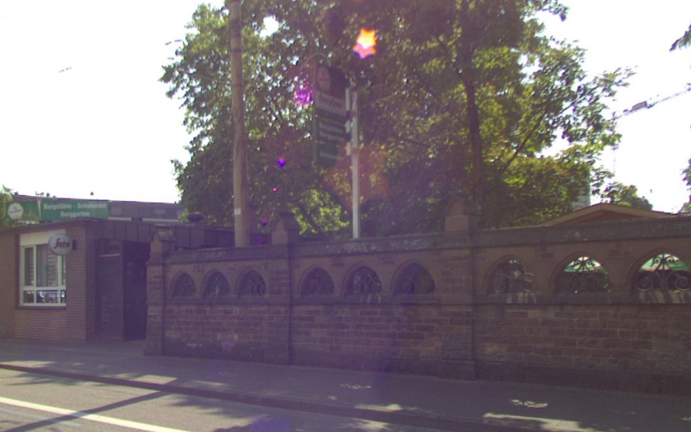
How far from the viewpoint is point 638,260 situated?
9611mm

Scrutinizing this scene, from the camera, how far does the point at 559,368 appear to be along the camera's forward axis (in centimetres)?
987

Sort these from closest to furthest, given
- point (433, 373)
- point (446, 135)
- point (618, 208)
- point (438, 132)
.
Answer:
point (433, 373), point (618, 208), point (438, 132), point (446, 135)

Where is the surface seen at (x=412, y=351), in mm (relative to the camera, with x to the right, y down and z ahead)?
(1070, 2157, 11077)

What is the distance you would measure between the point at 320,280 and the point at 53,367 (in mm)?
5776

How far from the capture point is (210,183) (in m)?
32.9

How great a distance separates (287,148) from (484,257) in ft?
56.0

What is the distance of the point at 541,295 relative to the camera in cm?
1023

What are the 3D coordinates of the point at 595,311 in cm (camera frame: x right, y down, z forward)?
(336, 130, 976)

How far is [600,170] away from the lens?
1427 centimetres

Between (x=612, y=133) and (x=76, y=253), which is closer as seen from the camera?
(x=612, y=133)

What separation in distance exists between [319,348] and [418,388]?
106 inches

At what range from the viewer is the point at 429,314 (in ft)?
36.1

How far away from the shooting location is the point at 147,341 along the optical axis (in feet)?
57.6

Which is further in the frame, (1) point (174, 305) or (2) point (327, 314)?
(1) point (174, 305)

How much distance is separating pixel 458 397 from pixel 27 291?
50.3ft

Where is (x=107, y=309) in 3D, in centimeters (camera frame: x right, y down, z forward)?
(-648, 244, 1740)

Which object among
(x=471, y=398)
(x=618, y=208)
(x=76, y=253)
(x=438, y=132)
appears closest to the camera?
(x=471, y=398)

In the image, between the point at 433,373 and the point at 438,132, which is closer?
the point at 433,373

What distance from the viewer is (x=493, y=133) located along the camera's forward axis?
15.7m

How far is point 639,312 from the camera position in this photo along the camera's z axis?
9.51m

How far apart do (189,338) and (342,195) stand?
23.2m

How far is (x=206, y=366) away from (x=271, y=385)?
280 centimetres
